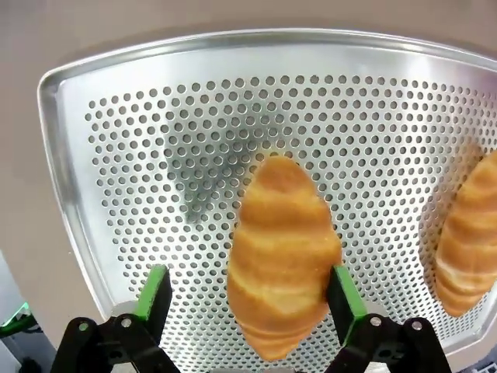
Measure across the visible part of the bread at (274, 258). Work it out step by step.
Physical size ≈ 5.2 cm
Endpoints: (232, 247), (328, 272)
Size in pixels = √((328 − 232)² + (272 − 247)²) = 99 px
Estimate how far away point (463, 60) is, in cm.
13.2
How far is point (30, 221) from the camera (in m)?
0.17
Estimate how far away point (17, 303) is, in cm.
30.8
